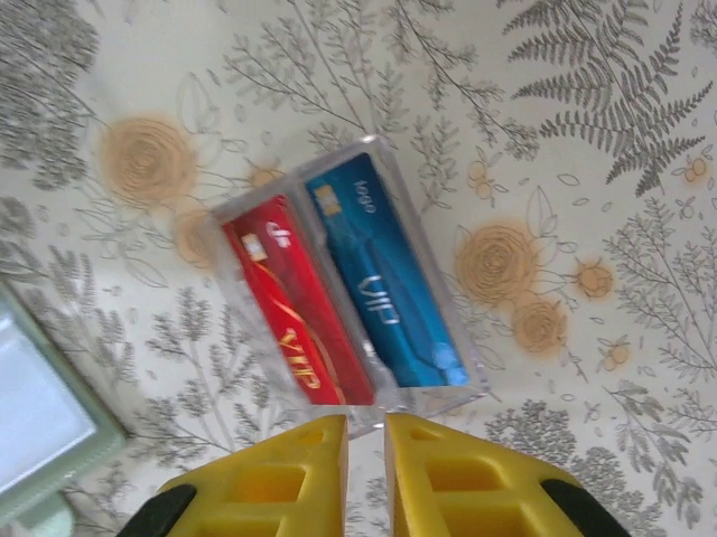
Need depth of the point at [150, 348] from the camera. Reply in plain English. The depth is 8.0 inches.
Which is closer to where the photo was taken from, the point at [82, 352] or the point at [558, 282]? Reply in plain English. That's the point at [82, 352].
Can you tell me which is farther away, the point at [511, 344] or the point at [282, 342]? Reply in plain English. The point at [511, 344] is further.
